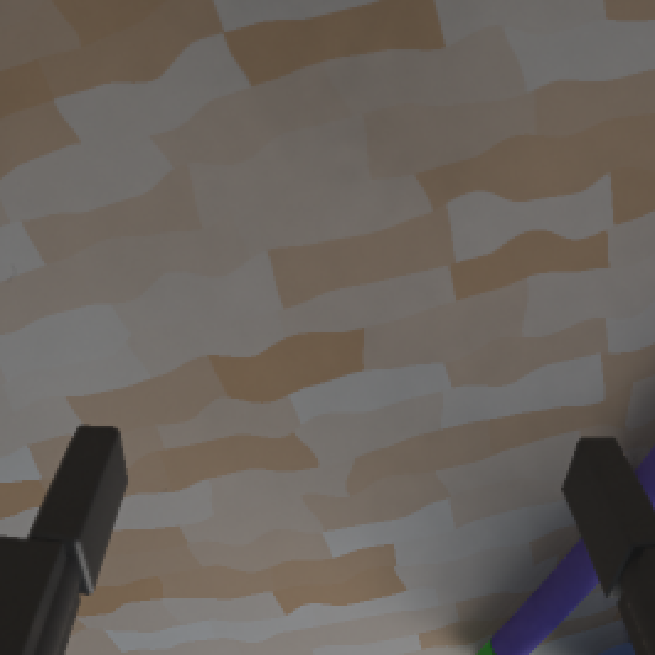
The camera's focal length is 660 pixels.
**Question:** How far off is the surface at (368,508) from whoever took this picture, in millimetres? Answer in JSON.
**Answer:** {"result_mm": 162}

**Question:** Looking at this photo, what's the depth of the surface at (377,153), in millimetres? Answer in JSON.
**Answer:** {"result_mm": 122}

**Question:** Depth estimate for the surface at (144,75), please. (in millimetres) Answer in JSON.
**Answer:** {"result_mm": 115}

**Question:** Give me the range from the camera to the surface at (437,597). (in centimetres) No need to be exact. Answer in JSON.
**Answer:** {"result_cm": 18}

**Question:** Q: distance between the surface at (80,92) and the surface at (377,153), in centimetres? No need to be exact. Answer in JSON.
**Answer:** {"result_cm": 6}

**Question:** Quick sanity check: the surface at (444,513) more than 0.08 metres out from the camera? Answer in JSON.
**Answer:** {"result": true}

